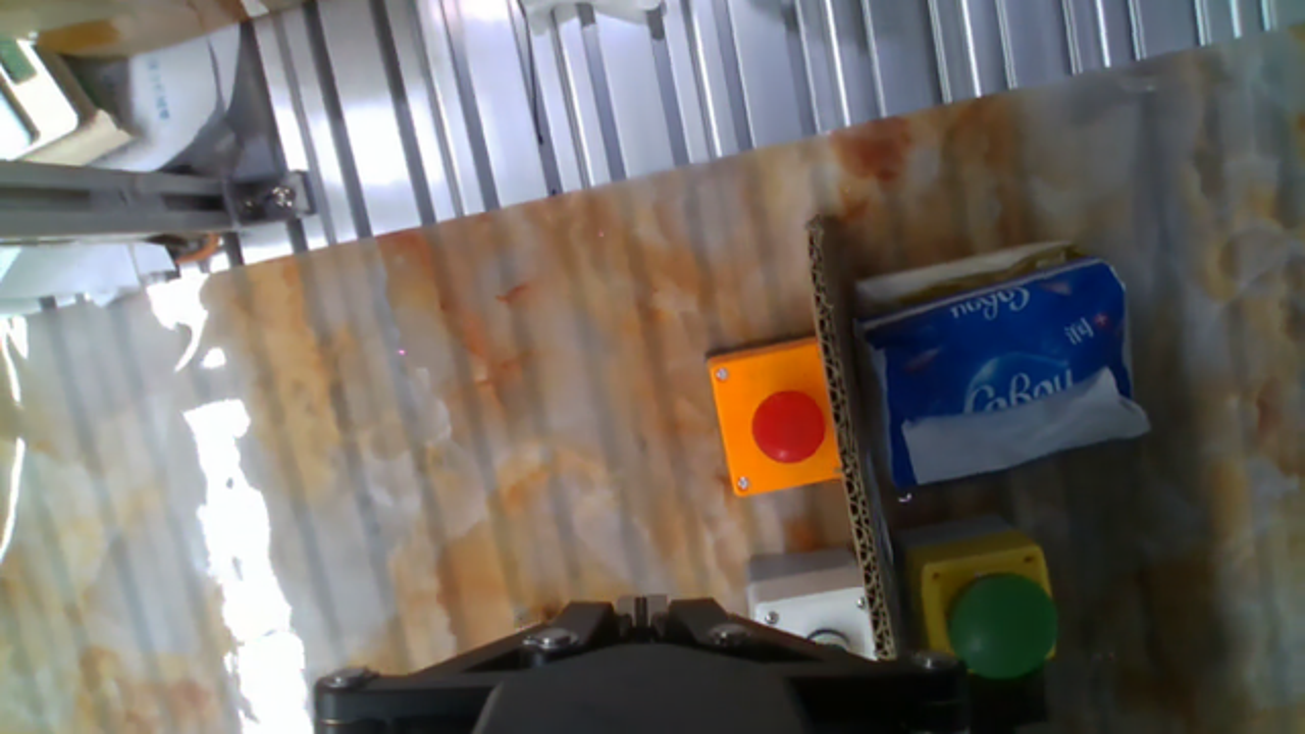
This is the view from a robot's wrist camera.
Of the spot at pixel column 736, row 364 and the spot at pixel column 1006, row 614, the spot at pixel column 1006, row 614 is higher.
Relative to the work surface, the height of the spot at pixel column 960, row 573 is 7 cm.
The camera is 57 cm above the work surface.
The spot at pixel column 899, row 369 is 8 cm above the work surface.
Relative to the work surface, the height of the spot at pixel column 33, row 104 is 5 cm.
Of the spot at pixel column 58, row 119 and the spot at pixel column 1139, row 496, the spot at pixel column 58, row 119 is higher.
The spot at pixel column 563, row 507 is 0 cm above the work surface.
